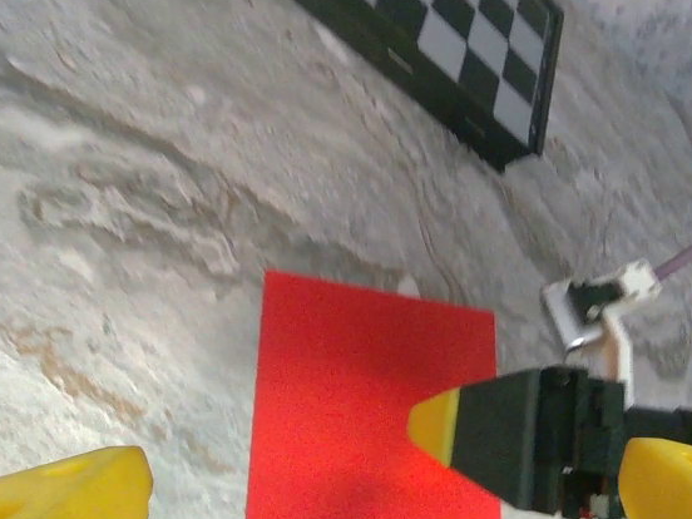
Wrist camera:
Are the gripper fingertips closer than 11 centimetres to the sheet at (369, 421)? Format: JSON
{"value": false}
